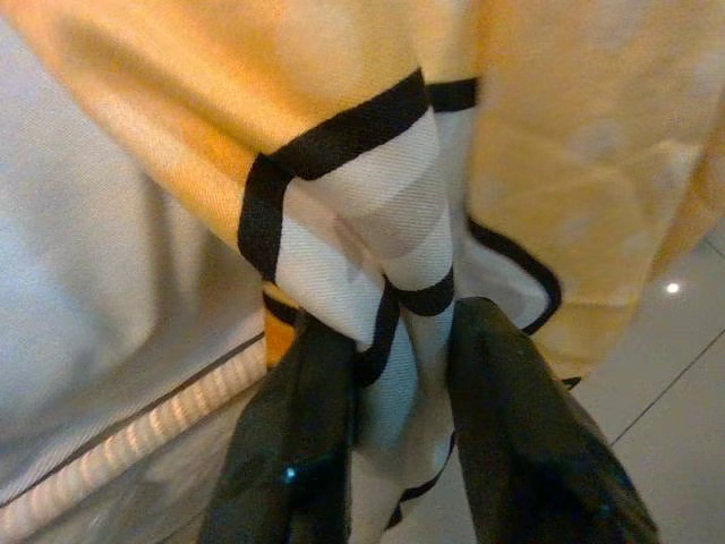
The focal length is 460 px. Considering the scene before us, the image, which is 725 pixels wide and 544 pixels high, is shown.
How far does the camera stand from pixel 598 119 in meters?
0.094

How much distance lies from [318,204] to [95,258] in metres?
0.072

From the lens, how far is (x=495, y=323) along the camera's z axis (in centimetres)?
7.9

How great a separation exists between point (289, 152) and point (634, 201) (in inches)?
3.64

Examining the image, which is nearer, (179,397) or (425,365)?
(425,365)

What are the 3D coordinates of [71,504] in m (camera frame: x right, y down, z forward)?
(-0.097, 0.075, 0.150)

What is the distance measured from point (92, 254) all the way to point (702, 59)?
0.137 metres

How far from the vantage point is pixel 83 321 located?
11.5 centimetres

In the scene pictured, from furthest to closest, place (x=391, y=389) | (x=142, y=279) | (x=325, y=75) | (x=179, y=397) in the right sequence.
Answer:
1. (x=179, y=397)
2. (x=142, y=279)
3. (x=391, y=389)
4. (x=325, y=75)

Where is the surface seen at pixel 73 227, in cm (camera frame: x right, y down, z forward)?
(-6.7, -1.1, 10.4)

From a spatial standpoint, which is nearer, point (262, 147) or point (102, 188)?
point (262, 147)

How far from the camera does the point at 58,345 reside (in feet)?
0.377

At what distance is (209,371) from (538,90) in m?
0.123

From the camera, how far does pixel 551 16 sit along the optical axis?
0.081 metres

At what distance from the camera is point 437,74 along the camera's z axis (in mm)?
78

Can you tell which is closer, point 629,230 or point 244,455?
point 244,455

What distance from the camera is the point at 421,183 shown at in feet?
0.214

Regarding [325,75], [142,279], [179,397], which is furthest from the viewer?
[179,397]

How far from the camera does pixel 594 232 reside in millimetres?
117

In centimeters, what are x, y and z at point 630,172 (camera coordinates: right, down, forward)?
(6.1, -2.4, 10.7)

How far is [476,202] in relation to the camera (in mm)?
106

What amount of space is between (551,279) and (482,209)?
3.3 cm

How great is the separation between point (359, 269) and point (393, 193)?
0.53 inches
